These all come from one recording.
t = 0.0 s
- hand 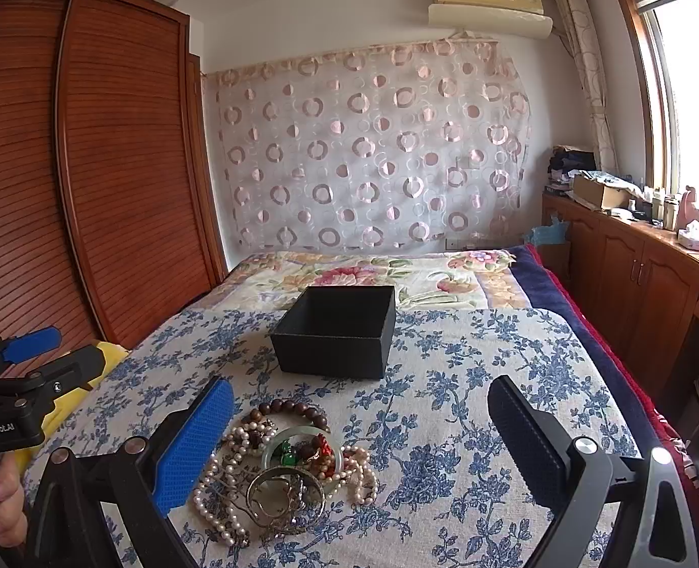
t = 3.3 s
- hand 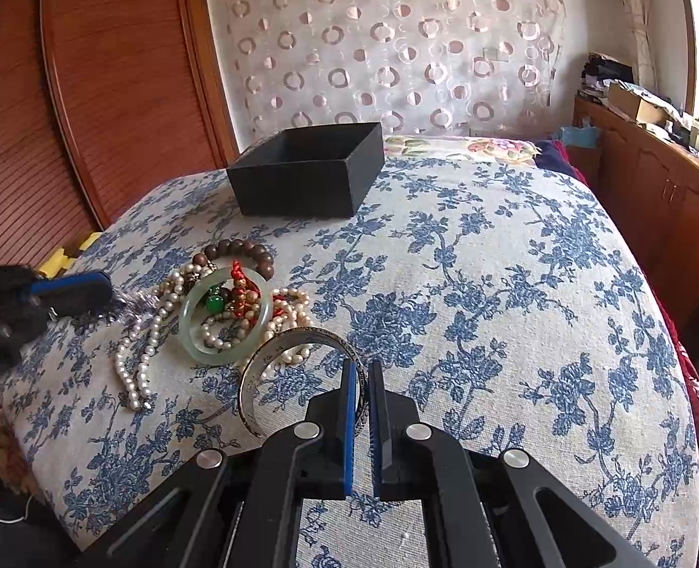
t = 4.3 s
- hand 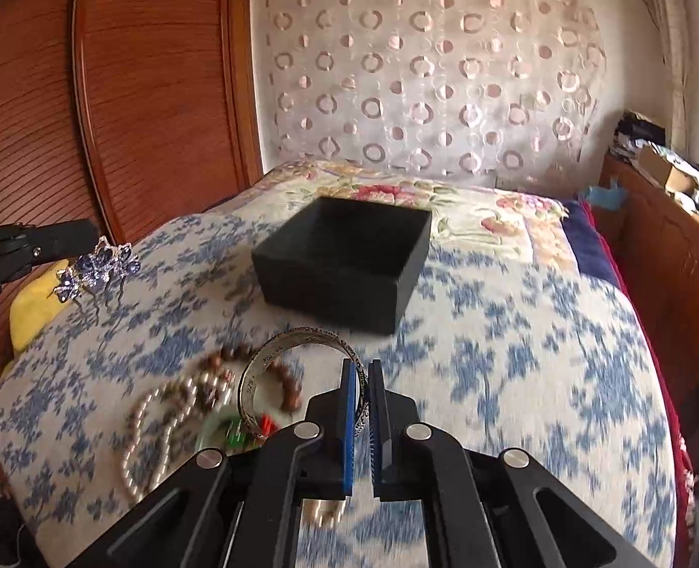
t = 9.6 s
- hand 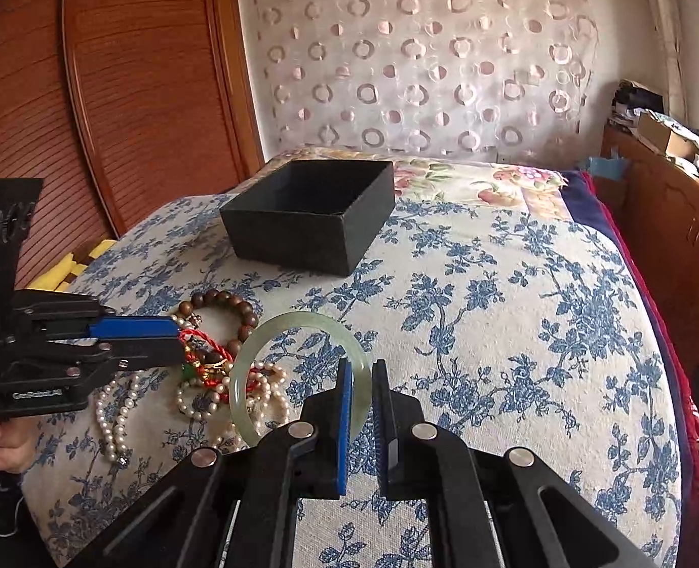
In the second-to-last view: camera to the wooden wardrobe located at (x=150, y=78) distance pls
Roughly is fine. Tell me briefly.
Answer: Its depth is about 0.7m.
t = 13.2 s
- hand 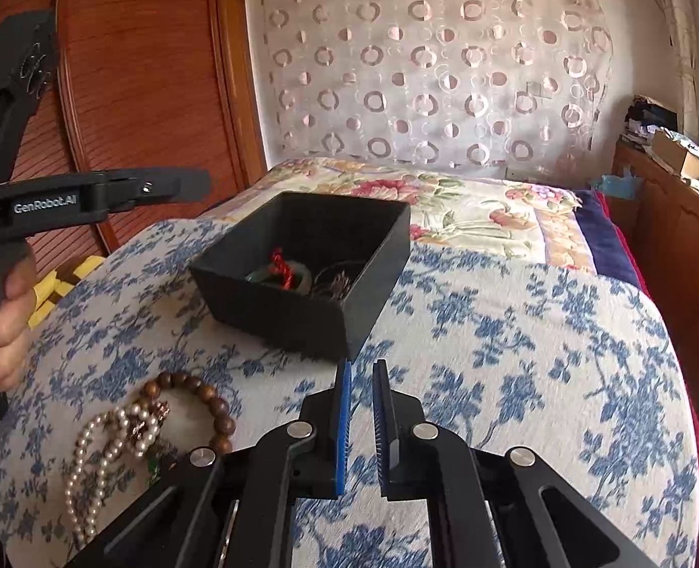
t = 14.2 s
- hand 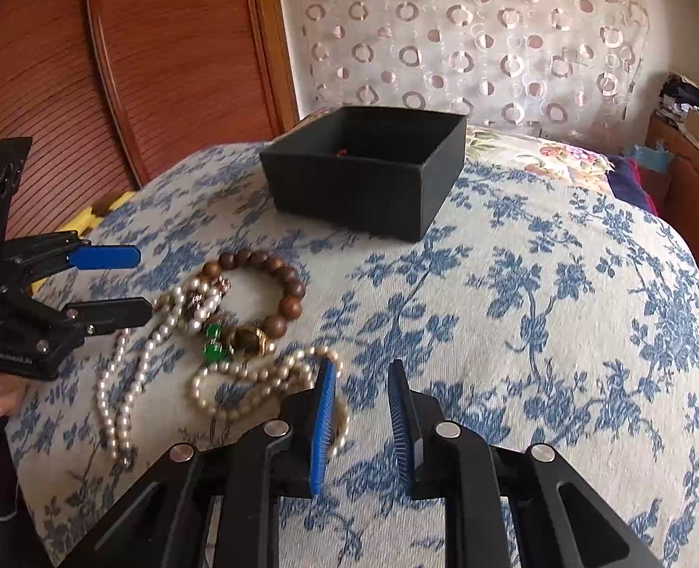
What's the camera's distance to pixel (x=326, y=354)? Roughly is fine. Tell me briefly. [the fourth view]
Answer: Roughly 0.2m from the viewpoint.
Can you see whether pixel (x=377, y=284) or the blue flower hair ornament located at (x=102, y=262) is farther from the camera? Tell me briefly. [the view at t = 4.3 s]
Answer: Pixel (x=377, y=284) is the more distant one.
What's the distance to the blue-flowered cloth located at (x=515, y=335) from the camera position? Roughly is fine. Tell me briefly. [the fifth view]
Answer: Estimated at 0.2m.
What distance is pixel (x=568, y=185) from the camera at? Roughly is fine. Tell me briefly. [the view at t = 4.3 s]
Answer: The camera is 1.6m from pixel (x=568, y=185).
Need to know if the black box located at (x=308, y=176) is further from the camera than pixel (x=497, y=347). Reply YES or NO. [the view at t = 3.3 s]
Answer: YES.
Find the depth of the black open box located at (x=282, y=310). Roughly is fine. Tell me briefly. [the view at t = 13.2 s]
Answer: About 0.2m from the camera.
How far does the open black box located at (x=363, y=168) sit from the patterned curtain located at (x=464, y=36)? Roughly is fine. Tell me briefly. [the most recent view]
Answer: They're about 1.9m apart.
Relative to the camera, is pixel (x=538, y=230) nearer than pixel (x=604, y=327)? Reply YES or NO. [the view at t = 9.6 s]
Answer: NO.
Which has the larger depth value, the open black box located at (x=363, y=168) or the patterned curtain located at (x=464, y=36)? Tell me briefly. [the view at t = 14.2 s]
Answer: Farther: the patterned curtain
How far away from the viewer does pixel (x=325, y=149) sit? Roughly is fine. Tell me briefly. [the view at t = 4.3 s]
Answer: It's roughly 2.1m from the lens.
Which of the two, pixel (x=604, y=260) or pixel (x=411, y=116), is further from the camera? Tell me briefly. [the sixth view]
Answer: I'd go with pixel (x=411, y=116).
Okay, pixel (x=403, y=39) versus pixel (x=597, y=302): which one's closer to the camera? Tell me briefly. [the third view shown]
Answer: The closer one is pixel (x=597, y=302).
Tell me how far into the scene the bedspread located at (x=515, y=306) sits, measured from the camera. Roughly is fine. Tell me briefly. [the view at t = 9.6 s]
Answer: Depth: 0.2m.
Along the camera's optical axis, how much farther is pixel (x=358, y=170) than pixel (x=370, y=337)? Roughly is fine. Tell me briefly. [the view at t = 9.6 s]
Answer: Pixel (x=358, y=170) is 0.1m farther back.
